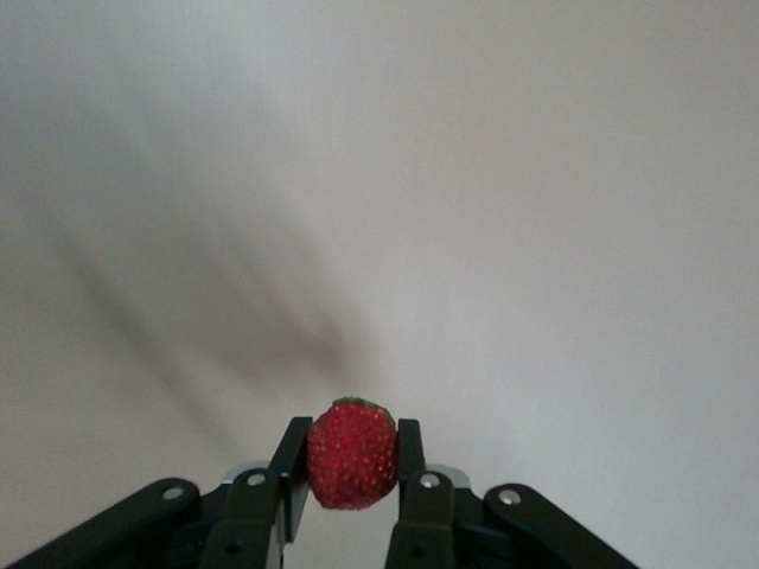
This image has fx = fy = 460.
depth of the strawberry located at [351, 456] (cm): 13.4
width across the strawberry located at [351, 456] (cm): 2.7
